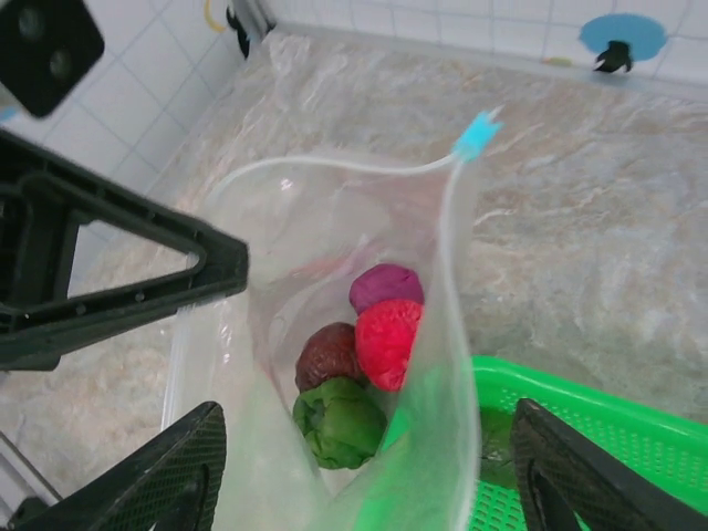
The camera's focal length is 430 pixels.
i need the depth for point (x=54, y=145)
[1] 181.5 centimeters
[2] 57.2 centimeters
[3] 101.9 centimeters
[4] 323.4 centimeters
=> 2
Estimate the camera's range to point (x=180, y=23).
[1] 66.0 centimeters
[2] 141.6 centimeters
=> 1
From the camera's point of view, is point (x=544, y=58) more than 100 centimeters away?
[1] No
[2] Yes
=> 1
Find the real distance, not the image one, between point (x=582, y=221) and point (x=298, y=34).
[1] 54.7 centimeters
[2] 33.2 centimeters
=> 1
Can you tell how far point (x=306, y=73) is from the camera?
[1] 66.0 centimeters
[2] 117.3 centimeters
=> 1
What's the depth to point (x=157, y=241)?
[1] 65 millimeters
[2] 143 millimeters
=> 2
